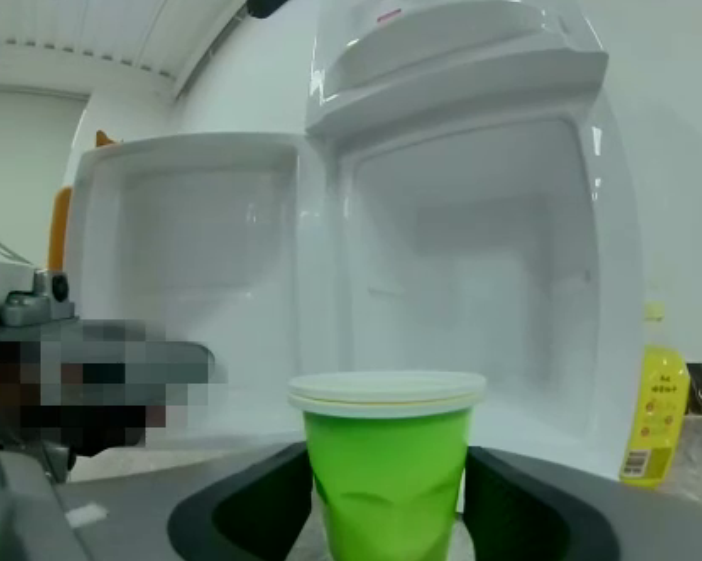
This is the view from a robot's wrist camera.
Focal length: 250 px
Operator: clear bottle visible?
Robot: No
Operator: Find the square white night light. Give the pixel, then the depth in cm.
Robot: I can't tell, because I don't see any square white night light.
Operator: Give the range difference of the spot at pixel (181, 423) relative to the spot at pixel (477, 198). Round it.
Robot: Estimated -9 cm.
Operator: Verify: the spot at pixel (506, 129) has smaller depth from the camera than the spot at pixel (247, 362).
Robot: Yes
